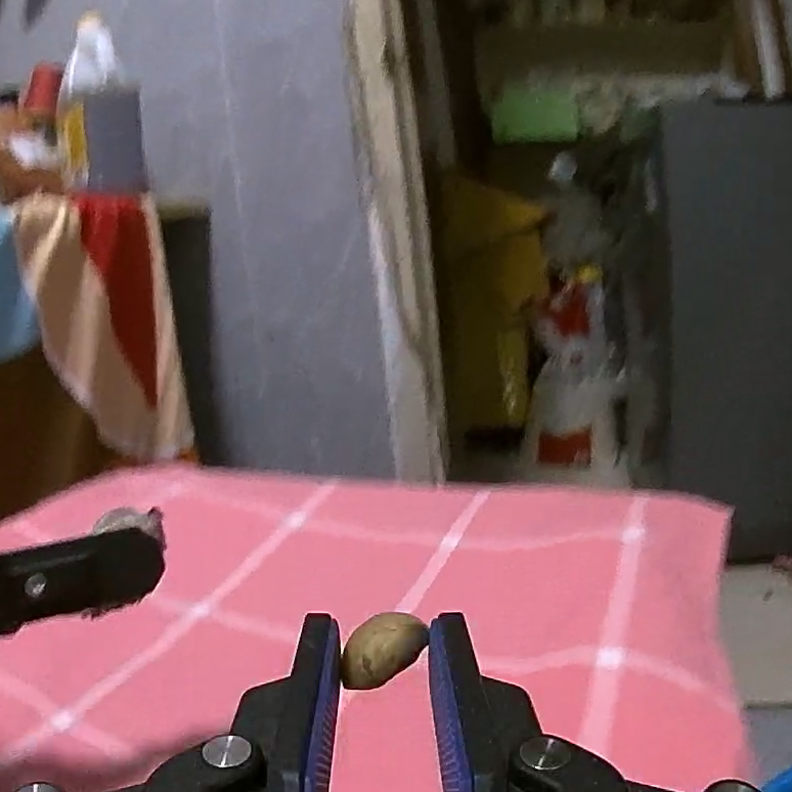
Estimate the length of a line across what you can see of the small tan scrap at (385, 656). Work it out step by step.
True span: about 1.3 cm
Opposite edges: (361, 623), (398, 675)
Apparent span = sqrt((398 - 361)^2 + (675 - 623)^2) = 64 px
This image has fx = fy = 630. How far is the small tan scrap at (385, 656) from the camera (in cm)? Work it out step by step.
Depth = focal length * true span / apparent span = 630 * 1.3 / 64 = 12.8 cm
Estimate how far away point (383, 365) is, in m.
0.739
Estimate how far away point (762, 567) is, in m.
1.055
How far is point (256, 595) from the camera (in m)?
0.335
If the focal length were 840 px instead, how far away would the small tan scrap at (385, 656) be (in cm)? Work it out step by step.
Depth = focal length * true span / apparent span = 840 * 1.3 / 64 = 17.1 cm
